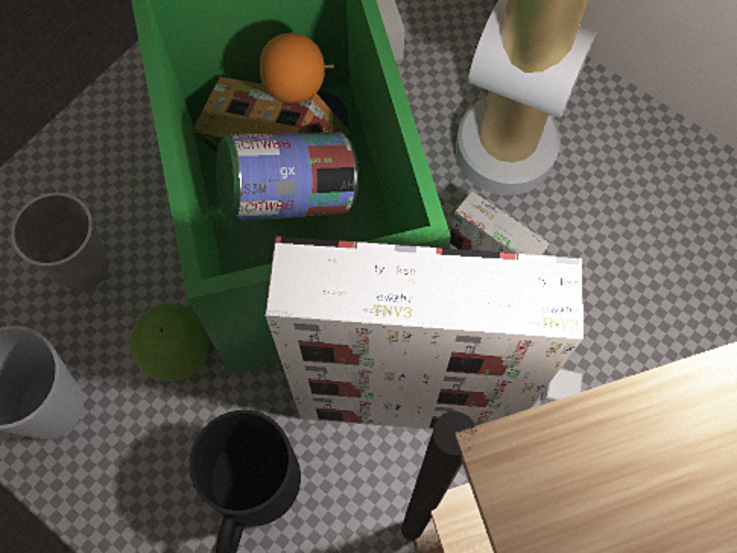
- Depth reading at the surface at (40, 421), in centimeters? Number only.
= 76.3
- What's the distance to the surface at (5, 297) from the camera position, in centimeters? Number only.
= 89.6
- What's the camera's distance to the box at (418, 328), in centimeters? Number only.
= 56.1
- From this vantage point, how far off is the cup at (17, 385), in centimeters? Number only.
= 84.1
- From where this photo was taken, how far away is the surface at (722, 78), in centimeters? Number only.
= 88.2
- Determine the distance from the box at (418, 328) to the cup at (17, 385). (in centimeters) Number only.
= 45.7
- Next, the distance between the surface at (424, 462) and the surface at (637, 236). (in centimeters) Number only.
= 53.5
